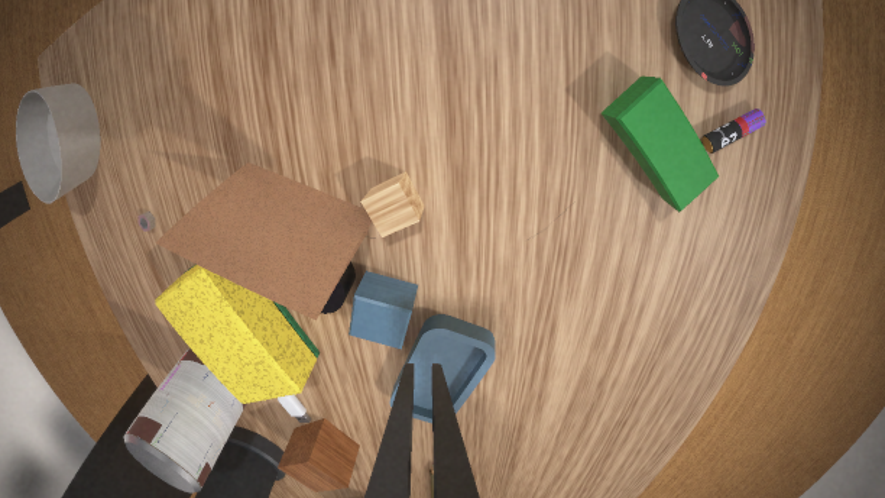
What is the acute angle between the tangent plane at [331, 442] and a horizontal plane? 90°
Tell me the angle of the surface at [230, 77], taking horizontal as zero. 0°
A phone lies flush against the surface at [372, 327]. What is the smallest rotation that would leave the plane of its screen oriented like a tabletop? 0°
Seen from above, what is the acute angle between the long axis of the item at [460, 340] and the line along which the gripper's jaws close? 71°
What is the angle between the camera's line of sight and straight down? 27°
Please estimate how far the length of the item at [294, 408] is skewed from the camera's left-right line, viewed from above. 72°
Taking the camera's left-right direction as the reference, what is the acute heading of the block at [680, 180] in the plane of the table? 43°
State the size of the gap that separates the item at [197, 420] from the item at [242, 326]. 1 inch
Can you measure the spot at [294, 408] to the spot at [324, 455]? 2 inches
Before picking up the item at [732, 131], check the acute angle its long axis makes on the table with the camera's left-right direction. 33°
